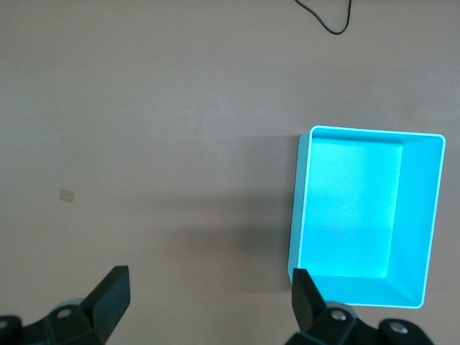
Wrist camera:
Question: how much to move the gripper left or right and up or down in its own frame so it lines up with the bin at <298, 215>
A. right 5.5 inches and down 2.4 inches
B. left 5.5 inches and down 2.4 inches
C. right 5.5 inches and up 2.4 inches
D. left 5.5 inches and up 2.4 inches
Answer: A.

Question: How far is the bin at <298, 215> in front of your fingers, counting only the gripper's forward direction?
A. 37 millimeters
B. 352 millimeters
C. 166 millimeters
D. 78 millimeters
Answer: B.

